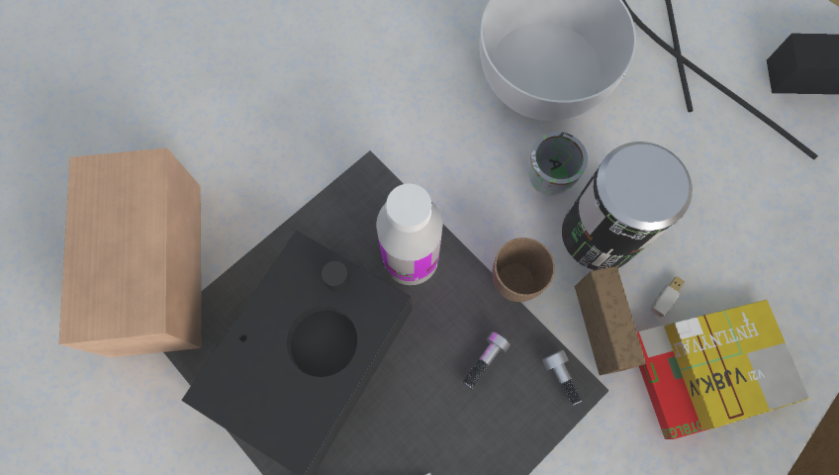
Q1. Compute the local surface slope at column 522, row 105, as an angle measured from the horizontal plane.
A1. about 83 degrees

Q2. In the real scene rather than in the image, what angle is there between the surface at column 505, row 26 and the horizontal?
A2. about 64 degrees

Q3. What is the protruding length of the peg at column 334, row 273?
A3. about 1.8 cm

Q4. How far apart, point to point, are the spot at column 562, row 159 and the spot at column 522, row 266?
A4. about 10.6 cm

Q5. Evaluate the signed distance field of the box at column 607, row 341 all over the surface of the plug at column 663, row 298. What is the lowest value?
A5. about 3.6 cm

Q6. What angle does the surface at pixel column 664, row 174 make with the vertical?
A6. about 90 degrees

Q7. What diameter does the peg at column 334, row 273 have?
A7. about 1.9 cm

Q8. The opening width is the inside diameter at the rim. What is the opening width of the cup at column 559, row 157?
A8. about 4.0 cm

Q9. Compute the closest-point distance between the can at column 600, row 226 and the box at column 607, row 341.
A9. about 0.8 cm

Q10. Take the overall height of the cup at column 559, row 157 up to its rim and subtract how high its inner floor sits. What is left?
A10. about 3.8 cm

